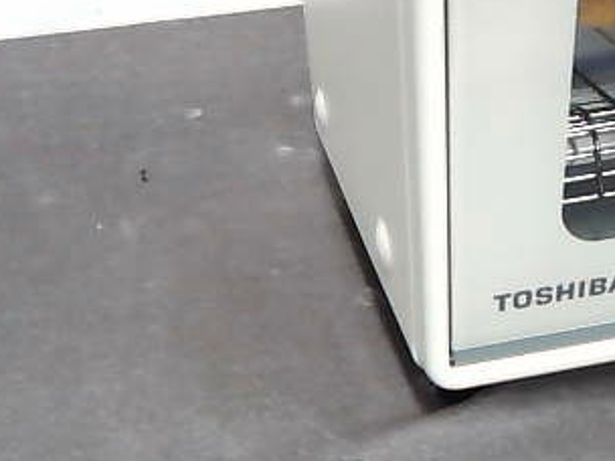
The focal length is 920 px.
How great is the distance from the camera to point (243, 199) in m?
0.45

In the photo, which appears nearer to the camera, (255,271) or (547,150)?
(547,150)

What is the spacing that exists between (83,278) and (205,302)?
6.1 cm

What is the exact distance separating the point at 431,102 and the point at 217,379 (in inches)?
5.73

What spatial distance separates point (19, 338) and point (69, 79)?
29.6 cm

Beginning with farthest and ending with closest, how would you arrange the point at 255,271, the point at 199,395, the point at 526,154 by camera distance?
the point at 255,271
the point at 199,395
the point at 526,154

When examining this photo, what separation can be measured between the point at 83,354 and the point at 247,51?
339 mm

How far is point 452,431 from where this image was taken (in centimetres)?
29.4

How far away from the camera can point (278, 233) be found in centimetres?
41.9

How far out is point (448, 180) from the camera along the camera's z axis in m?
0.24

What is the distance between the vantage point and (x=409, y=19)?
0.22 m

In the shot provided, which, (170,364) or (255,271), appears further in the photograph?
(255,271)

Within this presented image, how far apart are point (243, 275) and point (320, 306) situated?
0.140 feet

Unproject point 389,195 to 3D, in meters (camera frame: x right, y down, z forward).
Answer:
(0.025, -0.011, 0.278)

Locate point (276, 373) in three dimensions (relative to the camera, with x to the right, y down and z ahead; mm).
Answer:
(-11, 52, 330)

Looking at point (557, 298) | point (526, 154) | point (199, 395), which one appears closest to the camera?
point (526, 154)

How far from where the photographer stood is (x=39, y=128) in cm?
55.7

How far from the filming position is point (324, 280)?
38.2 centimetres

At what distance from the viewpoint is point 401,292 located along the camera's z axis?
280 millimetres

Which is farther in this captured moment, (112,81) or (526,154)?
(112,81)

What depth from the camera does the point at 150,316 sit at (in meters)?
0.37

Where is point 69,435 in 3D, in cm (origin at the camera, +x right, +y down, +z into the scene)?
(-8.1, 7.0, 31.0)

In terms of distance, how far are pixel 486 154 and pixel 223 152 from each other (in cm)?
27.8
